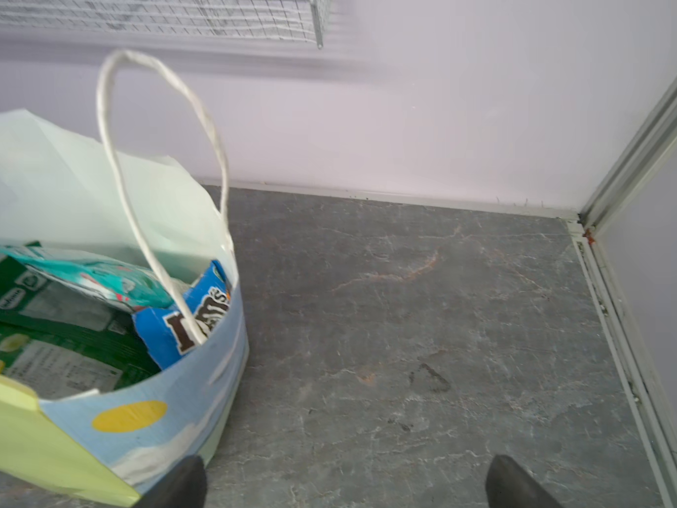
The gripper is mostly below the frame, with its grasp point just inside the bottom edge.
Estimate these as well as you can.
How far must the arm move sideways so the gripper is aligned with the bag at pixel (2, 175)? I need it in inches. Round it. Use a full sentence.
Compared with the fingertips, the bag at pixel (2, 175) sits off to the side by 10in left.
With 3in more along my pointing direction, would I still be short of the blue snack packet at pixel (160, 328)? Reply YES or NO.
YES
As the gripper's camera sees it, which way, up or down, to aim at the bag at pixel (2, 175)? Use a full sentence.
To point right at the bag at pixel (2, 175), the image-frame shift for the gripper is up.
Need depth of the bag at pixel (2, 175) from the camera. I need it in inches. Round it. Use a full sentence.
The camera is separated from the bag at pixel (2, 175) by 10in.
